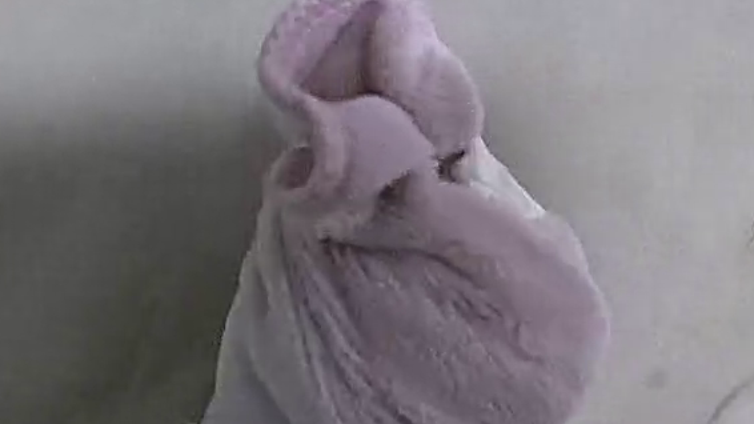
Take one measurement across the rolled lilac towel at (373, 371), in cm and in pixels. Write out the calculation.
True size ≈ 4.0 cm
Edge pixels: (221, 346), (578, 405)
Apparent size = √((578 − 221)² + (405 − 346)²) = 362 px
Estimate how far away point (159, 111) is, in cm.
11.3
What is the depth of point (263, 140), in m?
0.112
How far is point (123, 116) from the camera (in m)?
0.113
